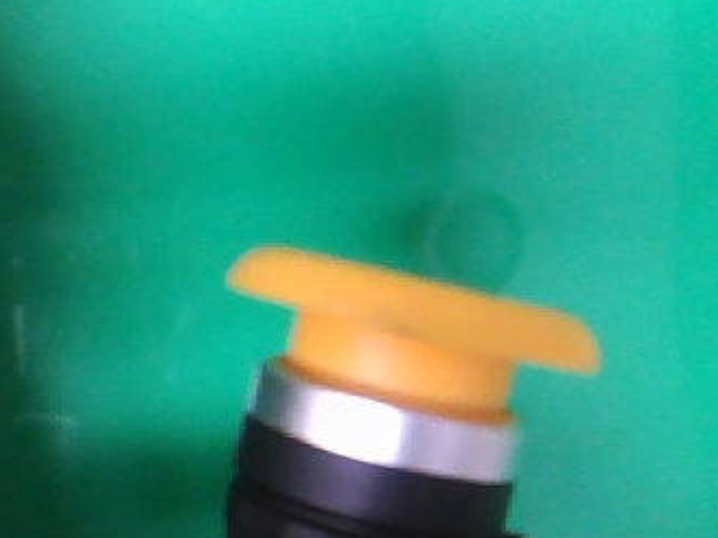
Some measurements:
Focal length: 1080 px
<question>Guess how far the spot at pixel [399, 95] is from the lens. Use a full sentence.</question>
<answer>The depth of the spot at pixel [399, 95] is 17.2 cm.</answer>
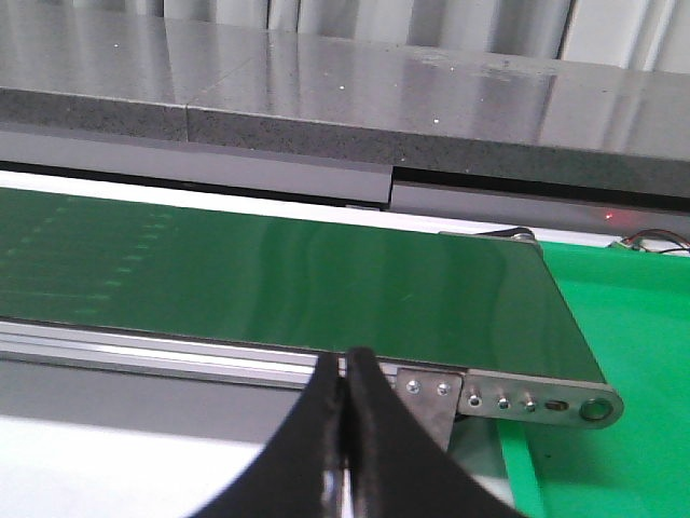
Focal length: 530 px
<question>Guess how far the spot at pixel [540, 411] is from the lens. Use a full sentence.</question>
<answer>The depth of the spot at pixel [540, 411] is 27.5 cm.</answer>
